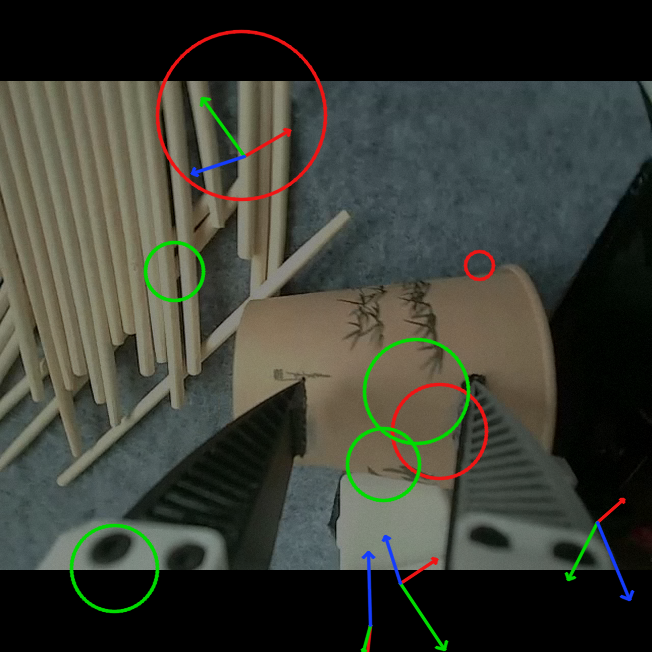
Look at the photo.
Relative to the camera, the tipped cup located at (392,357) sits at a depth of 13.7 cm.
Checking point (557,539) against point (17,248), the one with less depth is point (557,539).
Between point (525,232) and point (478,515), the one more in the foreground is point (478,515).
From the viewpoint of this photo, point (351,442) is 14.3 cm away.
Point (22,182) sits 15.7 cm from the camera.
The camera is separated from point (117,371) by 19.8 cm.
